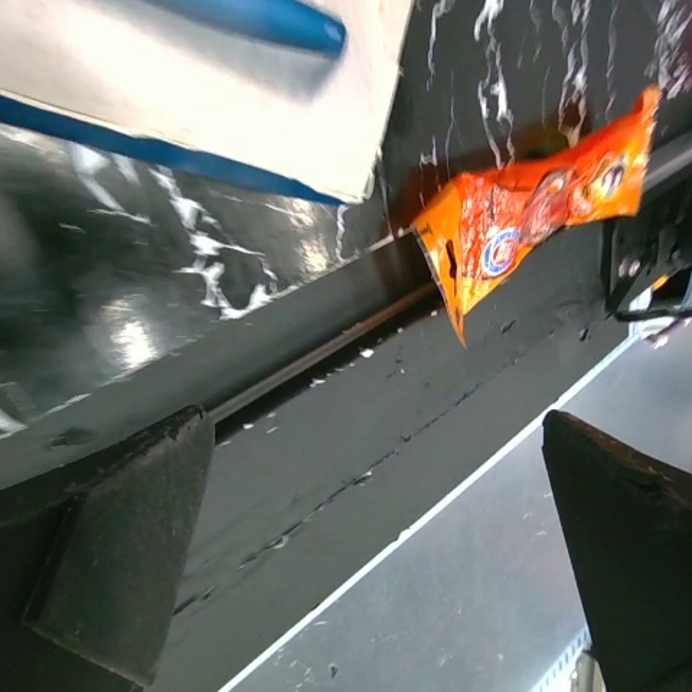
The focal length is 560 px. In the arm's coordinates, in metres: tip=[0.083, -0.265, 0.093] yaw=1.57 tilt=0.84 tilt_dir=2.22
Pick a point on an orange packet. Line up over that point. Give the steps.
Orange packet: pixel (488, 216)
Going straight down, the gripper lands at: (217, 326)
Gap right in the image: about 0.116 m
Gap up in the image: about 0.034 m
Image right, in the arm's axes = (cos(yaw), sin(yaw)) = (cos(1.57), sin(1.57)) = (0.001, 1.000)
Image up, in the arm's axes = (-sin(yaw), cos(yaw)) = (-1.000, 0.001)
Move = gap right * image right + gap up * image up = 0.116 * (0.001, 1.000) + 0.034 * (-1.000, 0.001) = (-0.034, 0.116) m
New position = tip + move = (0.083, -0.265) + (-0.034, 0.116) = (0.049, -0.149) m
Distance to move = sqrt((-0.034)^2 + 0.116^2) = 0.121 m
Lined up already (within 0.02 m)? 0.121 >= 0.02, so no
